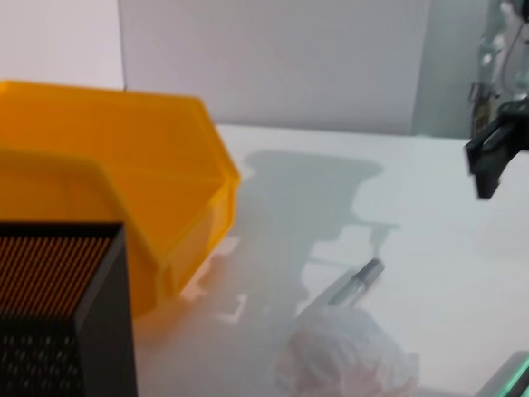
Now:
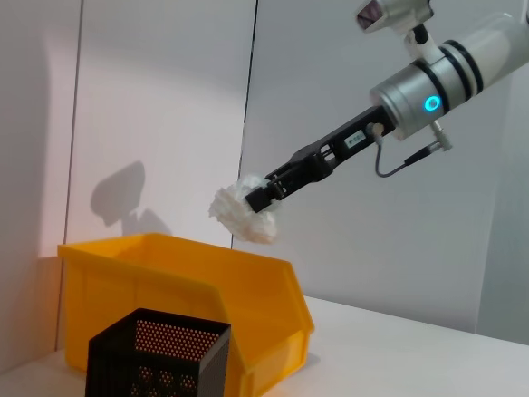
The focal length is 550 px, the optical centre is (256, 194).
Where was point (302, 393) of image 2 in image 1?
[237, 255]
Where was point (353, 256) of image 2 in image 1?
[271, 69]
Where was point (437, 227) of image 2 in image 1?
[364, 21]
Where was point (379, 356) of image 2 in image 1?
[315, 187]
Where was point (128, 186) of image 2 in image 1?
out of view
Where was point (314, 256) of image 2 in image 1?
[226, 76]
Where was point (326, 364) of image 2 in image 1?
[258, 210]
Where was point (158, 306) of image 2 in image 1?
[21, 198]
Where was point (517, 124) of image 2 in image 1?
out of view
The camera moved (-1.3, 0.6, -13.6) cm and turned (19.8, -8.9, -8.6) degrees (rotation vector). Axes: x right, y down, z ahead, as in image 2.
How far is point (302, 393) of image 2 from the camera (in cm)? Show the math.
In image 1: (237, 255)
Lens distortion: small
Corrected for the turn = (237, 255) rotated by (-19.8, 8.9, 8.6) degrees = (300, 467)
Shift in y = 467 - 393 = 74 px
Pixels from centre = 467 - 194 = 273 px
Depth = (focal length × move down - pixels from centre × move ahead) / shift = (550 × 0.6 - 273 × (-13.6)) / 74 = (330 - (-3712.8)) / 74 = 4042.8 / 74 = 54.6 cm
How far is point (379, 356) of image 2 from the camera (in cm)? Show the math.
In image 1: (315, 187)
Lens distortion: small
Corrected for the turn = (315, 187) rotated by (-19.8, 8.9, 8.6) degrees = (396, 404)
Shift in y = 404 - 356 = 48 px
Pixels from centre = 404 - 194 = 210 px
Depth = (focal length × move down - pixels from centre × move ahead) / shift = (550 × 0.6 - 210 × (-13.6)) / 48 = (330 - (-2856)) / 48 = 3186 / 48 = 66.4 cm
